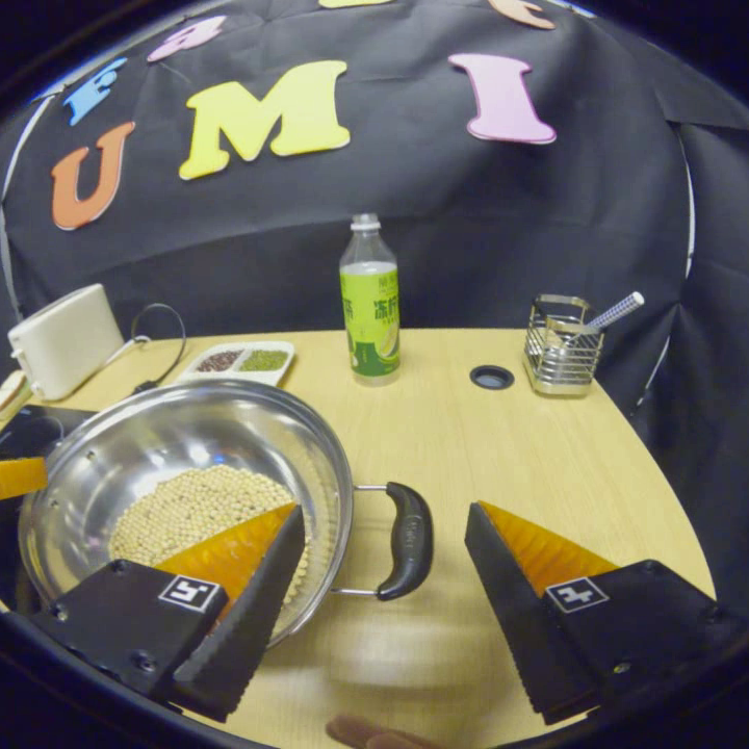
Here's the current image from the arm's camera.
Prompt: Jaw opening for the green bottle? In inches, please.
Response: about 2.3 inches

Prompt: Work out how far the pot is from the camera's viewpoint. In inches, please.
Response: about 10.6 inches

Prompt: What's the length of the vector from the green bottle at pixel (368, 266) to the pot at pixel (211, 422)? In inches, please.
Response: about 9.0 inches

